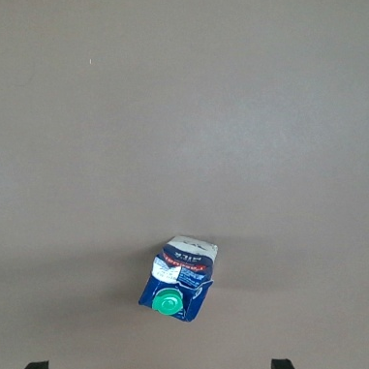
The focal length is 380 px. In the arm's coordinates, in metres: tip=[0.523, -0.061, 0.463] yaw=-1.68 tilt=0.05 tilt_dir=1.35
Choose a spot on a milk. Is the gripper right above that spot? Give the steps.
Milk: at (180, 279)
Where the gripper would land: (189, 236)
Gap right in the image ~ -0.006 m
Gap up in the image ~ -0.027 m
Image right, in the arm's axes = (cos(yaw), sin(yaw)) = (cos(-1.68), sin(-1.68)) = (-0.109, -0.994)
Image up, in the arm's axes = (-sin(yaw), cos(yaw)) = (0.994, -0.109)
Move = gap right * image right + gap up * image up = -0.006 * (-0.109, -0.994) + (-0.027) * (0.994, -0.109) = (-0.026, 0.009) m
Target = tip + move = (0.523, -0.061) + (-0.026, 0.009) = (0.497, -0.052) m
Distance to move = sqrt((-0.026)**2 + 0.009**2) = 0.028 m
Lined up (within 0.02 m)? 0.028 >= 0.02, so no
